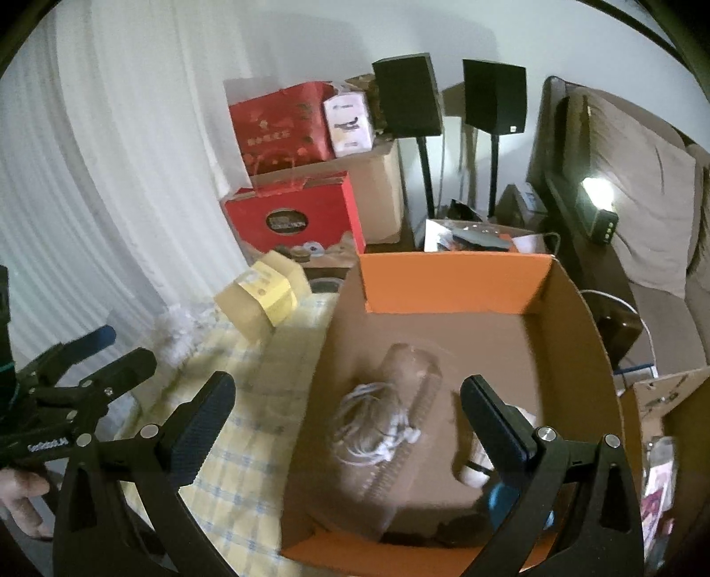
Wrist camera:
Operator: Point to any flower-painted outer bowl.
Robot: I can't see the flower-painted outer bowl here.
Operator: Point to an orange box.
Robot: x=447, y=283
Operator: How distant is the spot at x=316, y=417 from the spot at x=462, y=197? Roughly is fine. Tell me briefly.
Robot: Measured point to point, the spot at x=462, y=197 and the spot at x=316, y=417 are 1029 mm apart.
